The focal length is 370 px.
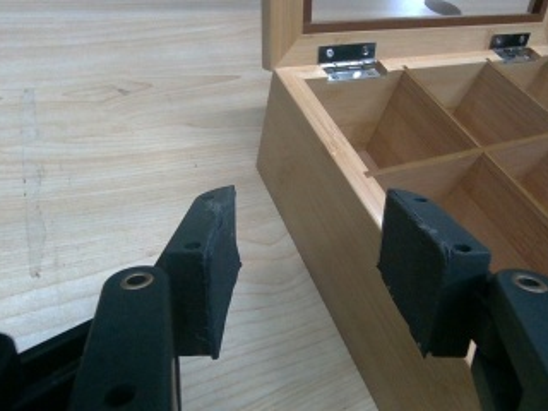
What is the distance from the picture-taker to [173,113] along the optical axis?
26.9 cm

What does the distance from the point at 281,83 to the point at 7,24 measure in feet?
0.87

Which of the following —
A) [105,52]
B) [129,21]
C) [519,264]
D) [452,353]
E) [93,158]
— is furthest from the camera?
[129,21]

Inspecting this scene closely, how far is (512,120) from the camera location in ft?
0.76

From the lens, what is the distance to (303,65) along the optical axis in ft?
0.65

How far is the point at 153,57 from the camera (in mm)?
308

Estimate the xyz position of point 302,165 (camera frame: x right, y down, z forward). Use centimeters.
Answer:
(1.4, -2.0, 18.6)

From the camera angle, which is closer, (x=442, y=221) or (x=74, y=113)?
(x=442, y=221)

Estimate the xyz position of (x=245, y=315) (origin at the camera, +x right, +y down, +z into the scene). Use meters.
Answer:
(-0.014, 0.055, 0.186)

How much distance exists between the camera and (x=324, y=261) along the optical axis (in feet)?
0.61

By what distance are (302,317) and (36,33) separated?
30.9 cm

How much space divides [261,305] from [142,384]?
145 millimetres

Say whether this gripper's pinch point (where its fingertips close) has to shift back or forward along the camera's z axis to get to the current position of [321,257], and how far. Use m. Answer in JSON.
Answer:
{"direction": "forward", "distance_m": 0.075}

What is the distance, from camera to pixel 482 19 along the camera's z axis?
0.24 metres

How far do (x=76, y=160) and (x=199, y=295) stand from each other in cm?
19.1

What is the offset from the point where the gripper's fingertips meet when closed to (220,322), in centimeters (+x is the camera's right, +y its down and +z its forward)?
(-2.3, 2.0, -2.7)

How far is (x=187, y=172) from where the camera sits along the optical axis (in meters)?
0.24

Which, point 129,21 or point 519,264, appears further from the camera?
point 129,21

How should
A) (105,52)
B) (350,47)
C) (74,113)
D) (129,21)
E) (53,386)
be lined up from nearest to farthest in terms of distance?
(53,386)
(350,47)
(74,113)
(105,52)
(129,21)

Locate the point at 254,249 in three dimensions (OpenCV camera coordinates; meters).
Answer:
(-0.011, 0.025, 0.211)

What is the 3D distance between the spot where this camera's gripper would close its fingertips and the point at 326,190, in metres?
0.06

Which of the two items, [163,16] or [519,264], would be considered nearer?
[519,264]

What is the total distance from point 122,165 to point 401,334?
0.609 ft

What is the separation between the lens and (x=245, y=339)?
179 millimetres

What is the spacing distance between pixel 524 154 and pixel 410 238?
0.16 m

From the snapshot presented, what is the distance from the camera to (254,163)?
0.25 m

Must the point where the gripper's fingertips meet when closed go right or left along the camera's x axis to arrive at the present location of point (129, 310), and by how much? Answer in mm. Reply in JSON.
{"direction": "left", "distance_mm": 35}
